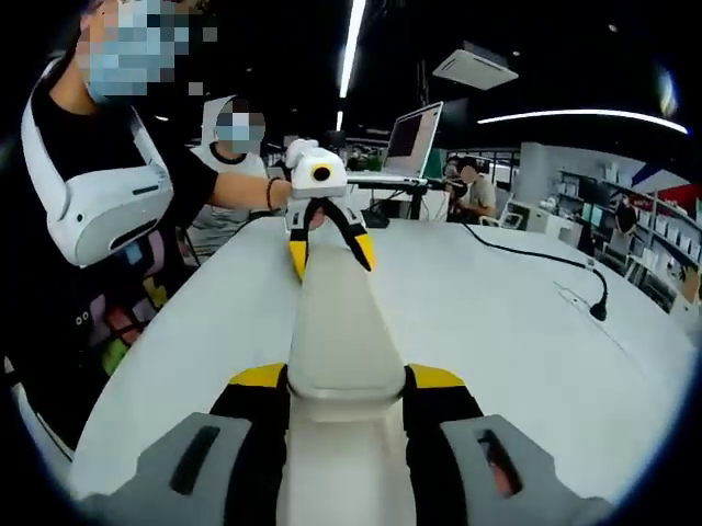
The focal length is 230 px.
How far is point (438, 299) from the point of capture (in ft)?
0.85

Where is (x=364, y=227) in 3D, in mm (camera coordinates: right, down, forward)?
(24, -48, 314)

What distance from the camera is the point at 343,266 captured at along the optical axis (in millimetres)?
207

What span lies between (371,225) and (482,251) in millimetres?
266

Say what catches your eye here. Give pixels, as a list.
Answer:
- person [99, 197]

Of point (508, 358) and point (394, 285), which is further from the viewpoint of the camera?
point (394, 285)

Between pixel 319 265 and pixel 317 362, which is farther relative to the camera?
pixel 319 265

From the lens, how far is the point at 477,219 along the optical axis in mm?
2070

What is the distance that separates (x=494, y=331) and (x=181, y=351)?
0.989 feet

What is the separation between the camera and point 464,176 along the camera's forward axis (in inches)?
79.63

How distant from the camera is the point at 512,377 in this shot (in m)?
0.14

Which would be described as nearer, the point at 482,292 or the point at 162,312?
the point at 162,312

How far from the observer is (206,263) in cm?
32.0

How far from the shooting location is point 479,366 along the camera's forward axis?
0.16m

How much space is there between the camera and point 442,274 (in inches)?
12.92

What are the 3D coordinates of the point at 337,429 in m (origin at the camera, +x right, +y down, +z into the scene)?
(-0.006, 0.100, 0.113)

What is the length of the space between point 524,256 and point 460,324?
394mm

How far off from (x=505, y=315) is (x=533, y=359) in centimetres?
8.0
